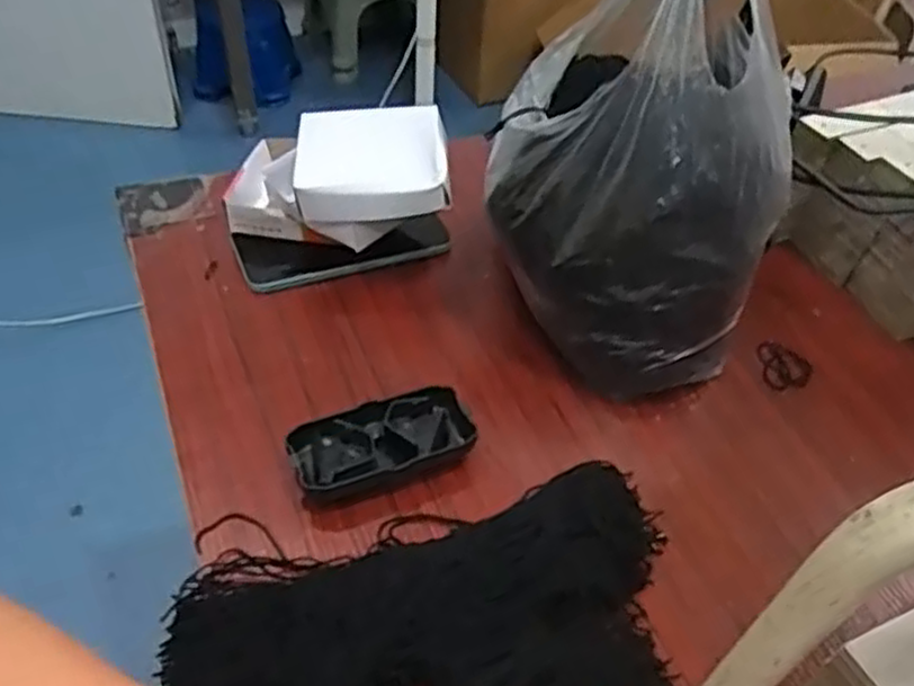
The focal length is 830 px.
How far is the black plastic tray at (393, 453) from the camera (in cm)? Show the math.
Edges: (295, 476), (470, 418)
Real span ~ 11.3 cm
Apparent span = sqrt((470 - 295)**2 + (476 - 418)**2) = 184 px
Depth = focal length * real span / apparent span = 830 * 11.3 / 184 = 51.0 cm
